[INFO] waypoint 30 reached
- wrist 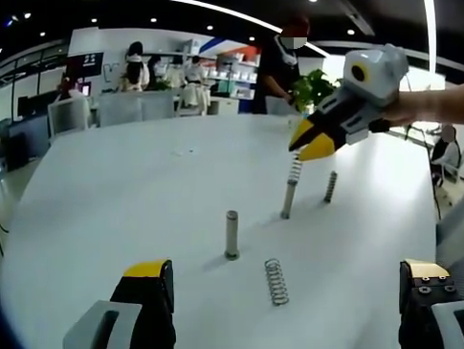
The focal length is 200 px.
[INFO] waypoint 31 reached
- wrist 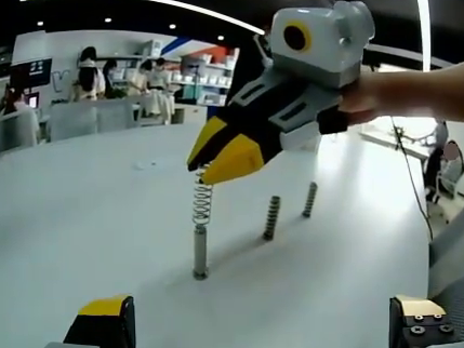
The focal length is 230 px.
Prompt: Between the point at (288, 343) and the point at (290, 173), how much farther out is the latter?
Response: 433 mm

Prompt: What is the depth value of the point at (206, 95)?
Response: 4708 mm

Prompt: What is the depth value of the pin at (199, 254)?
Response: 202 mm

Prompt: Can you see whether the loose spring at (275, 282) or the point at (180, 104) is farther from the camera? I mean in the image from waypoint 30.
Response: The point at (180, 104)

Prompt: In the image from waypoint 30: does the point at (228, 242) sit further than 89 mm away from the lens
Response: Yes

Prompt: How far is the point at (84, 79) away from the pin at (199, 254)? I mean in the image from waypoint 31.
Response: 2279 mm

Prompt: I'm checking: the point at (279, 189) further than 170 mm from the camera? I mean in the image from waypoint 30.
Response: Yes

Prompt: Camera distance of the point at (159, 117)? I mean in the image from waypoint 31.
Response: 2797 mm

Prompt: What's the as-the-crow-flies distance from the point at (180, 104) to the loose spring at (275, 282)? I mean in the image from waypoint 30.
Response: 2896 mm

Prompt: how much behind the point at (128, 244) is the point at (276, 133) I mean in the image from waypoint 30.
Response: 657 mm

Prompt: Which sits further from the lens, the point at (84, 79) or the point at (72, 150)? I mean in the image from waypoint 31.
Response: The point at (84, 79)

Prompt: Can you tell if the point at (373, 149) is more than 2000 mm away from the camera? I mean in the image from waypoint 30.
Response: No

